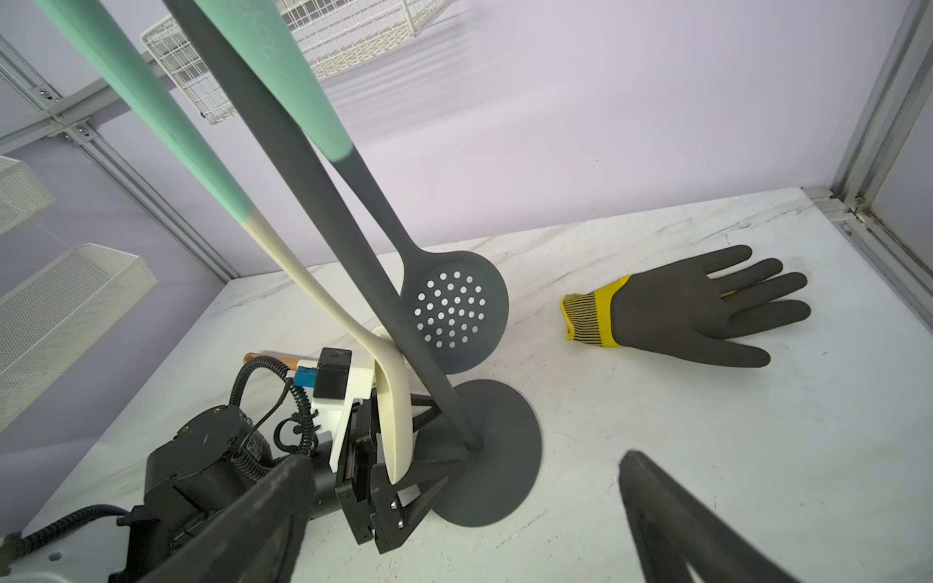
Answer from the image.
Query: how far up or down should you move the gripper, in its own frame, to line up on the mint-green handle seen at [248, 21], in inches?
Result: up 4.4 inches
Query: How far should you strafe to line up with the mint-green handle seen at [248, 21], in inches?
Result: left 2.8 inches
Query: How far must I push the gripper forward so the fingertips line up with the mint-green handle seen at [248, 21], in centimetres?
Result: 6.8 centimetres
